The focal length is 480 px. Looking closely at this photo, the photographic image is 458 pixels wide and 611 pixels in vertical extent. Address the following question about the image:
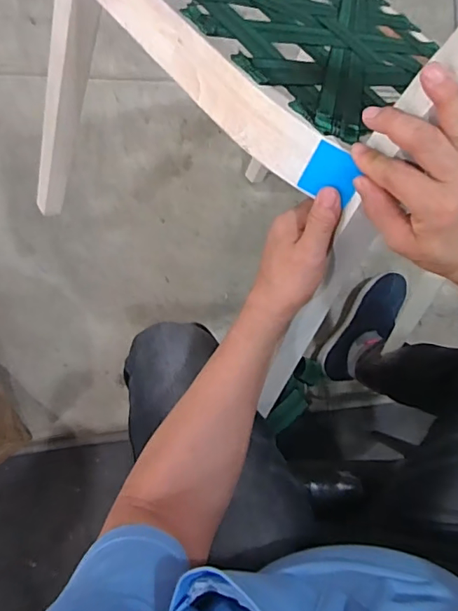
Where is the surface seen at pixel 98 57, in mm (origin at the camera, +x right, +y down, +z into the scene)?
(-307, -583, 1138)

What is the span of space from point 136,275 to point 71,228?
0.181 metres

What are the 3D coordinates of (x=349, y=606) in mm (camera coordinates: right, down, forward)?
(84, 209, 337)

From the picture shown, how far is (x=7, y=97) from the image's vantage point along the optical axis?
3.690 feet

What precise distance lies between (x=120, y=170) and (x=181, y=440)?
82.5 cm

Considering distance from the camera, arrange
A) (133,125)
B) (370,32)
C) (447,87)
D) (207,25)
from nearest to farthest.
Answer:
1. (447,87)
2. (207,25)
3. (370,32)
4. (133,125)

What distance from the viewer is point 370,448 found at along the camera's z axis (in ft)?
3.522

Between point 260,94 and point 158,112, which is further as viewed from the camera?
point 158,112

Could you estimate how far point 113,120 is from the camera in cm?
113.0

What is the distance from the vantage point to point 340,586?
0.354 meters

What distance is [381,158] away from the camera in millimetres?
390

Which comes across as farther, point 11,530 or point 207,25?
point 11,530

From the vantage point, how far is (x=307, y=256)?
1.437 feet

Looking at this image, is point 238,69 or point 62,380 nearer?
point 238,69

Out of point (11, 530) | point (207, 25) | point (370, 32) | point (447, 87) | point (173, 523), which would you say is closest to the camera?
point (447, 87)

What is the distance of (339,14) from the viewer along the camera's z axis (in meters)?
0.649

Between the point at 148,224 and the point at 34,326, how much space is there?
33.9 centimetres

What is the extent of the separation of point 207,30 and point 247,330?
288 millimetres

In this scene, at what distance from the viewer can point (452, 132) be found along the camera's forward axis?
1.161ft

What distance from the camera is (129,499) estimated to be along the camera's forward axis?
414mm

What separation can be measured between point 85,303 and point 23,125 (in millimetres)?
434

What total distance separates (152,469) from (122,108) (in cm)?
95.6

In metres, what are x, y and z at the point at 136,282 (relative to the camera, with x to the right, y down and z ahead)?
(-0.210, -0.052, 1.099)
